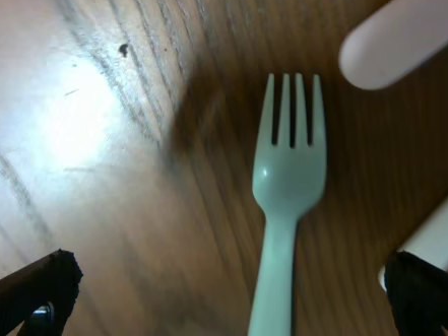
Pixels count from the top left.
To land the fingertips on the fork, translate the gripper 2 cm right, 2 cm up and 3 cm forward.
